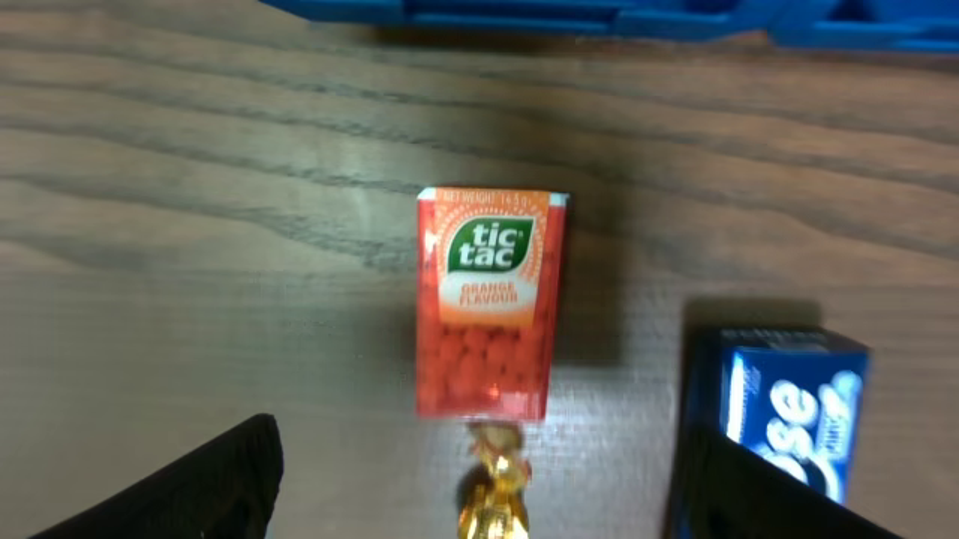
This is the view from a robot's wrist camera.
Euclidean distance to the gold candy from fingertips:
6 centimetres
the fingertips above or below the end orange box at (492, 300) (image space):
below
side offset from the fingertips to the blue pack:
right 8 centimetres
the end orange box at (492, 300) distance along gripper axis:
4 centimetres
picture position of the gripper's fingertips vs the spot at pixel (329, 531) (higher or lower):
higher
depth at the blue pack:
12 centimetres
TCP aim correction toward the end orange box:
right 0 centimetres / up 1 centimetre
